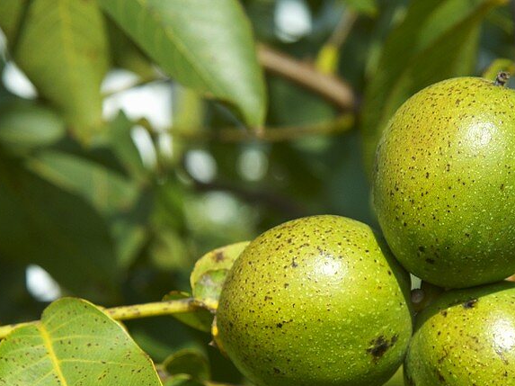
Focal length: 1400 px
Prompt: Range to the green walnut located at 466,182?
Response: 31.8 cm

